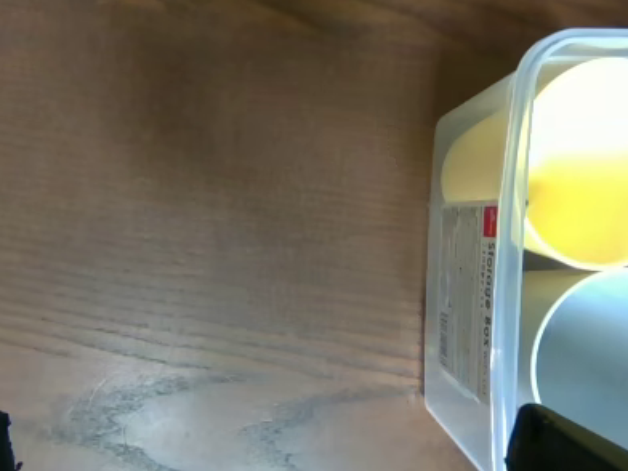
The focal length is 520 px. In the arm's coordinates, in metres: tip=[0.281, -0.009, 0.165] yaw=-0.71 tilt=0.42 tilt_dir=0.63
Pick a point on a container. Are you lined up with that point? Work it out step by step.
Container: at (463, 300)
Spot straight below the gripper: (215, 300)
Error right in the picture: about 0.106 m
Error up in the picture: about 0.007 m
Picture right, in the arm's axes = (cos(yaw), sin(yaw)) = (cos(-0.71), sin(-0.71)) = (0.758, -0.652)
Picture up, in the arm's axes = (-sin(yaw), cos(yaw)) = (0.652, 0.758)
Move = error right * picture right + error up * picture up = 0.106 * (0.758, -0.652) + 0.007 * (0.652, 0.758) = (0.085, -0.064) m
Target = tip + move = (0.281, -0.009) + (0.085, -0.064) = (0.366, -0.073) m
Length of the move = sqrt(0.085^2 + (-0.064)^2) = 0.106 m
Lined up (within 0.02 m)? 0.106 >= 0.02, so no
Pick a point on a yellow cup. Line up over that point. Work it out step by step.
Yellow cup: at (607, 161)
Spot straight below the gripper: (215, 300)
Error right in the picture: about 0.168 m
Error up in the picture: about 0.068 m
Picture right, in the arm's axes = (cos(yaw), sin(yaw)) = (cos(-0.71), sin(-0.71)) = (0.758, -0.652)
Picture up, in the arm's axes = (-sin(yaw), cos(yaw)) = (0.652, 0.758)
Move = error right * picture right + error up * picture up = 0.168 * (0.758, -0.652) + 0.068 * (0.652, 0.758) = (0.172, -0.058) m
Target = tip + move = (0.281, -0.009) + (0.172, -0.058) = (0.453, -0.067) m
Length of the move = sqrt(0.172^2 + (-0.058)^2) = 0.182 m
Lined up before the move (within 0.02 m)? 0.182 >= 0.02, so no
